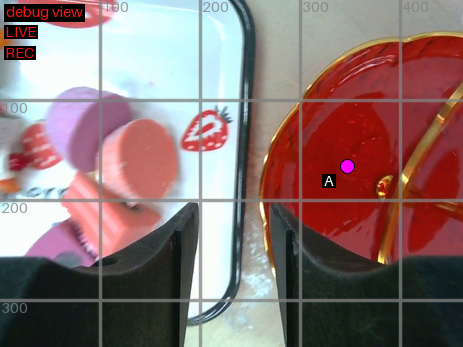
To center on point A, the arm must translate right.
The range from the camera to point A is 23.0 centimeters.
